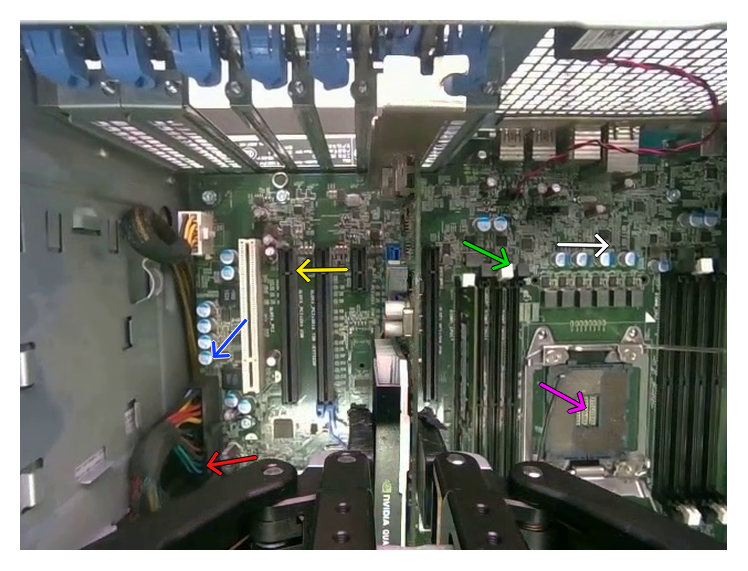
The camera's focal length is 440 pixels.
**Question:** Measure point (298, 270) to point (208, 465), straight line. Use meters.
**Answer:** 0.117 m.

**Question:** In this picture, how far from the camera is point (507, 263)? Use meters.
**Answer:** 0.236 m.

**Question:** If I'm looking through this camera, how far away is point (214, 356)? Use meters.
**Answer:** 0.249 m.

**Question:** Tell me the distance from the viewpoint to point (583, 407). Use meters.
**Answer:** 0.261 m.

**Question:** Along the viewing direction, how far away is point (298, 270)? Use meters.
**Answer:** 0.251 m.

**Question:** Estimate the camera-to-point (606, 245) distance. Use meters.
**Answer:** 0.255 m.

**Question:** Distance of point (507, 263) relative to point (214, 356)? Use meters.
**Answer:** 0.172 m.

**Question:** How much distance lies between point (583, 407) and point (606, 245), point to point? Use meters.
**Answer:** 0.097 m.

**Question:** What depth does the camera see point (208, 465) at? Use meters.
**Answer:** 0.233 m.

